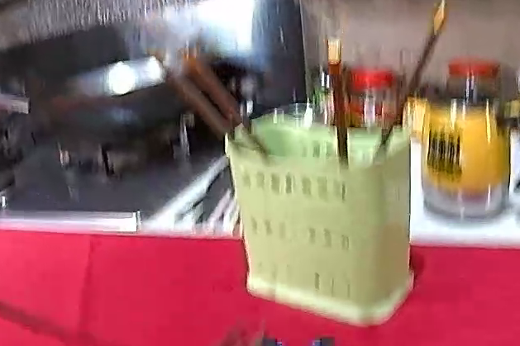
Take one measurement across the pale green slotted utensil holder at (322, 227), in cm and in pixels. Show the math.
Actual size ≈ 14.1 cm
Edge pixels: (238, 213), (410, 213)
Size in pixels = 410 − 238 = 172 px
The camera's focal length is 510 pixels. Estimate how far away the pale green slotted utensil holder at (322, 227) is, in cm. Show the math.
Distance from the camera = focal length × actual size / size in pixels = 510 × 14.1 / 172 = 41.8 cm
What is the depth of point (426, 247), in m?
0.49
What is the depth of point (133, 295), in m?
0.46
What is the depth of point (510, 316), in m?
0.38
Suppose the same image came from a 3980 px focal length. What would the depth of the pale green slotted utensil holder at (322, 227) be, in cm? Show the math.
Distance from the camera = focal length × actual size / size in pixels = 3980 × 14.1 / 172 = 326.3 cm
